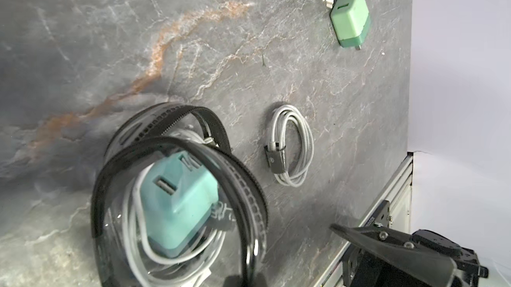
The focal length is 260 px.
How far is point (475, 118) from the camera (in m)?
0.56
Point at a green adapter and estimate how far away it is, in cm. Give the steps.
Location: (350, 13)
Edge pixels: (333, 25), (369, 14)
Span in the image = √((369 − 333)² + (25 − 14)²) = 38 px
Real span ≈ 4.4 cm
Depth = focal length × real span / span in the image = 260 × 4.4 / 38 = 30.1 cm
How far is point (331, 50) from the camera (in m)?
0.31
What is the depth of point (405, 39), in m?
0.53
